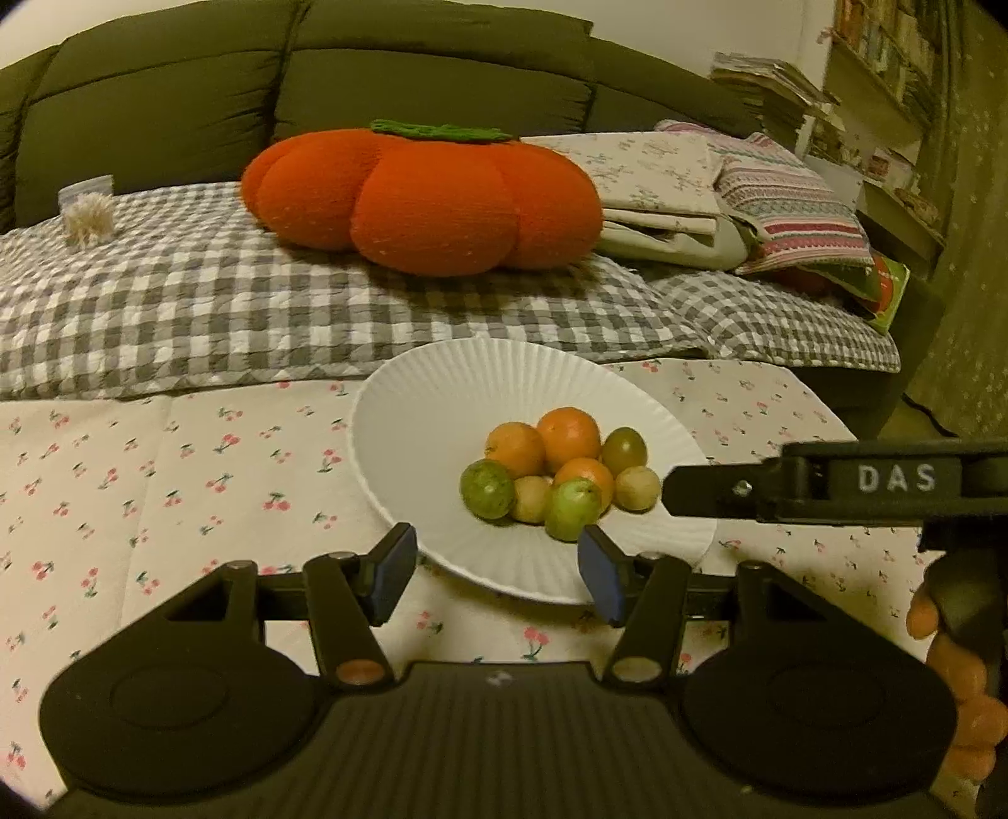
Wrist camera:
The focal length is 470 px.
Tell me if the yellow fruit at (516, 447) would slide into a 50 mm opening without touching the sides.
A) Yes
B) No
A
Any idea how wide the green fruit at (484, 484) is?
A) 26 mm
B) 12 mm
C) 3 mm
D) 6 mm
A
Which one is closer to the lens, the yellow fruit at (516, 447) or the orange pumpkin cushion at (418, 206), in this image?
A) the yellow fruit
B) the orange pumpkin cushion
A
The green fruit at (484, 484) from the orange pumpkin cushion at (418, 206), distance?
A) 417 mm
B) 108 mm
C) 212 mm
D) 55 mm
C
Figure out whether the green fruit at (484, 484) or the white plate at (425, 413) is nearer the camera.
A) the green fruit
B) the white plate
A
